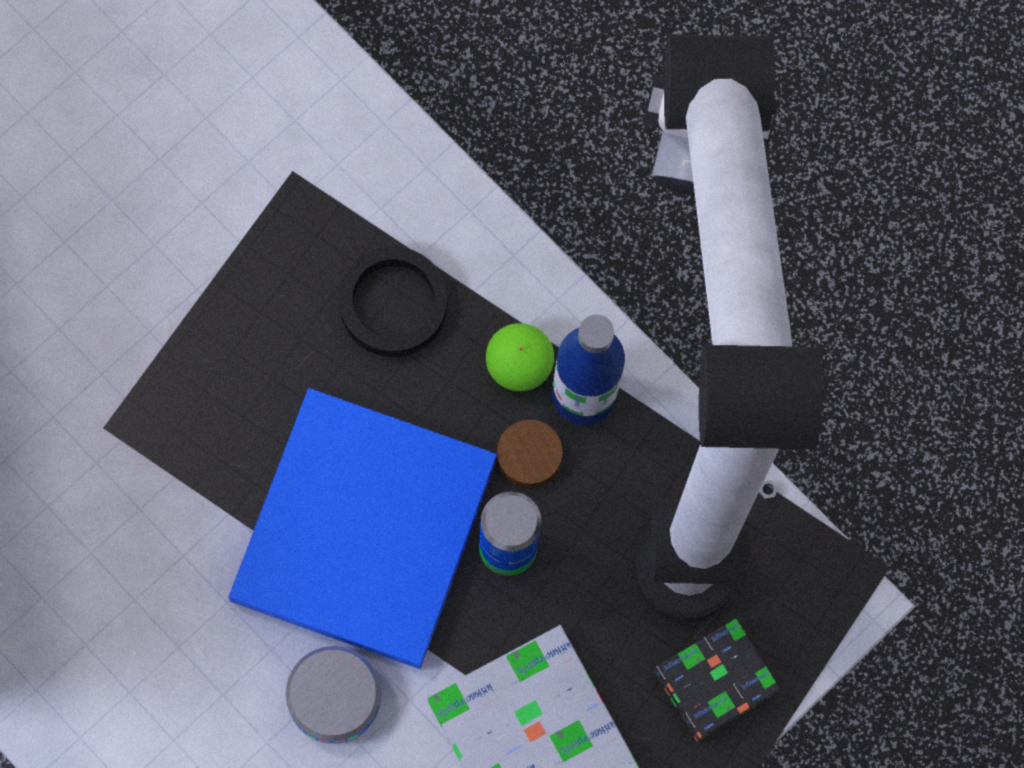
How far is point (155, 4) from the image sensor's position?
9.063ft

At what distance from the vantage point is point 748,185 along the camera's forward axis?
211.1 centimetres

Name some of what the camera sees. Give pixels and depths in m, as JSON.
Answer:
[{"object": "can", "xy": [333, 694], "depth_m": 2.574}, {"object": "cylinder", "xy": [529, 453], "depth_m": 2.643}]

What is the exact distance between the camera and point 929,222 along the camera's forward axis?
3.589m

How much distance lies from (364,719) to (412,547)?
0.163 m

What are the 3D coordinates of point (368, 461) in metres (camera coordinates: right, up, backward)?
(-0.132, -0.071, -2.632)

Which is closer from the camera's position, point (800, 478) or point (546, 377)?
point (546, 377)

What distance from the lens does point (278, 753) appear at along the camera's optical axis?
2595 millimetres

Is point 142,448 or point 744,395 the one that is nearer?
point 744,395

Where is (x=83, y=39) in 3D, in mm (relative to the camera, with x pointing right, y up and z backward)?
(-411, 330, -2753)

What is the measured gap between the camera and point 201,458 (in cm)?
265.7

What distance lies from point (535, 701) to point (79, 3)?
0.804 m

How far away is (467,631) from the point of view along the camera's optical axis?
2624 millimetres

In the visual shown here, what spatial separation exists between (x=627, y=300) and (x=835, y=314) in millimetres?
259

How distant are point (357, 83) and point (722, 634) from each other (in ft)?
2.079

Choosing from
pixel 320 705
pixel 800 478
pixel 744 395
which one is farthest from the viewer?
pixel 800 478

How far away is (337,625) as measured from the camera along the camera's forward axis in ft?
8.516

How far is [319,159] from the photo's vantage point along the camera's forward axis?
272.9 cm
